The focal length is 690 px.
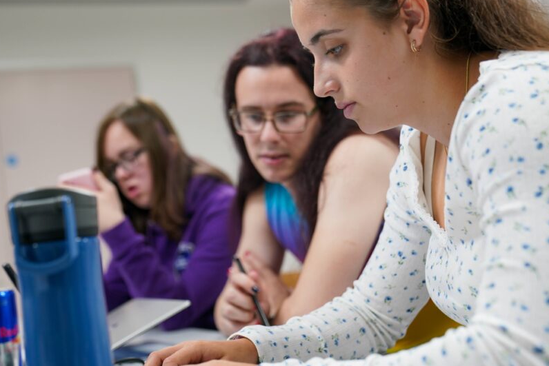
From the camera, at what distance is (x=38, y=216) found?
25.5 inches

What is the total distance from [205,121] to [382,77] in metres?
3.78

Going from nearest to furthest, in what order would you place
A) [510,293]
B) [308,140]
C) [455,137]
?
[510,293], [455,137], [308,140]

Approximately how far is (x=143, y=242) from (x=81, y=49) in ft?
8.97

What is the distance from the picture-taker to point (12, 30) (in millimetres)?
4093

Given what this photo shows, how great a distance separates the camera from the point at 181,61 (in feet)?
14.9

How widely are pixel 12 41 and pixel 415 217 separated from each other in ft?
12.0

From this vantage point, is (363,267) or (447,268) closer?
(447,268)

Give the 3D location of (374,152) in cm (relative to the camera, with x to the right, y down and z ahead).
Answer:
(19, -6, 133)

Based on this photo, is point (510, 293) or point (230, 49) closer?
point (510, 293)

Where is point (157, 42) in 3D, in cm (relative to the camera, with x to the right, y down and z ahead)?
(-76, -92, 449)

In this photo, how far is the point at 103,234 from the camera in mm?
1870

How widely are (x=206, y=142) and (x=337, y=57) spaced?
12.2ft

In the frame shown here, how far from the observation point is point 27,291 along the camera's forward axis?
671mm

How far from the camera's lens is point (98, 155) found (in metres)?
2.15

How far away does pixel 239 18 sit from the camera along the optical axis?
4704 mm

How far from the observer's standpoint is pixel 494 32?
0.86 metres

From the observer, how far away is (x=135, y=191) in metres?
2.09

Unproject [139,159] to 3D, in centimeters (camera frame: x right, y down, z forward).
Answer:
(-41, -7, 208)

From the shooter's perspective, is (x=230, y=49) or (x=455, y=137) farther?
(x=230, y=49)

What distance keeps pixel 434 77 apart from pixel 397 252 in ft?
0.94

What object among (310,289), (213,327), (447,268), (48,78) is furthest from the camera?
(48,78)

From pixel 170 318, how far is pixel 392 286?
2.55 ft
